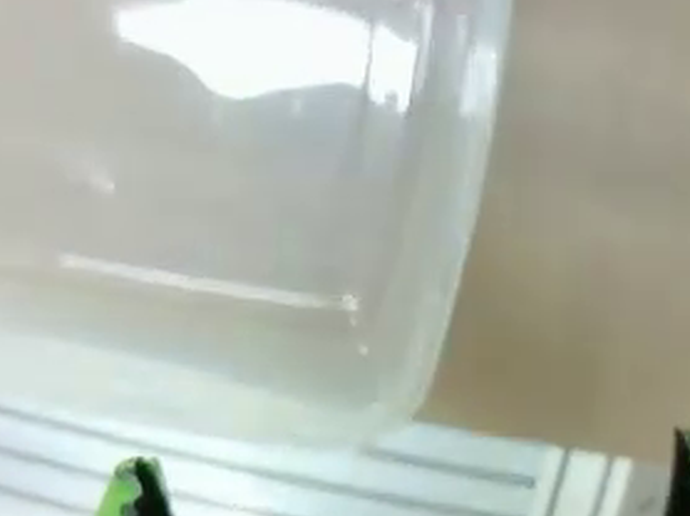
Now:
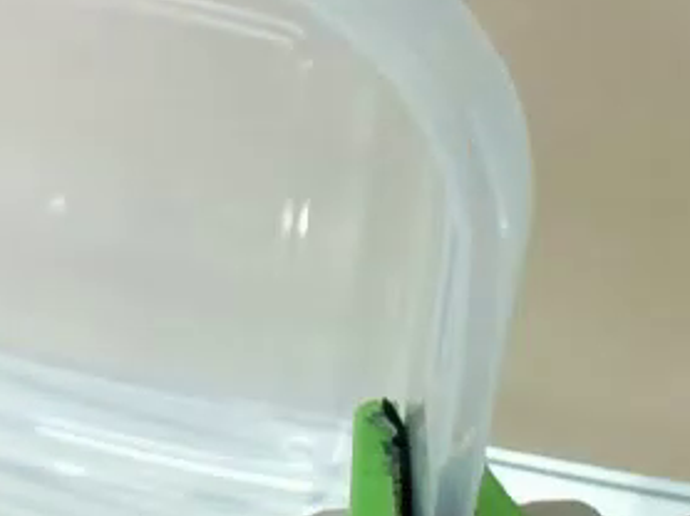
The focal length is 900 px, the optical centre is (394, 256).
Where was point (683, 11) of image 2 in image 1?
out of view
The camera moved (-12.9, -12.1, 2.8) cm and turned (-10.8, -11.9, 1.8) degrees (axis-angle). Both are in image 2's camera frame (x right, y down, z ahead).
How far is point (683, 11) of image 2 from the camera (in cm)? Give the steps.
In image 1: out of view, so can't triangulate
Depth ≈ 31.3 cm
